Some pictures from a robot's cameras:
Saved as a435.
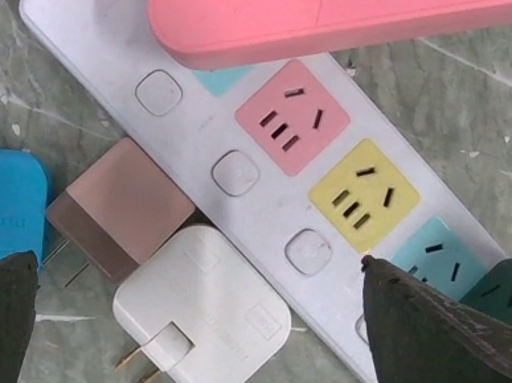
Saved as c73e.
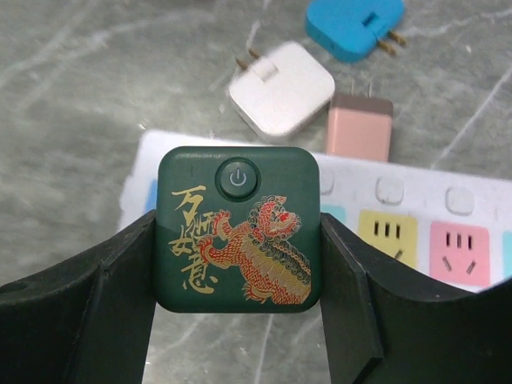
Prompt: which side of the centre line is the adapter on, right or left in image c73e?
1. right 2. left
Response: 1.

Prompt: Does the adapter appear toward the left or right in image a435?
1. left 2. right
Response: 1.

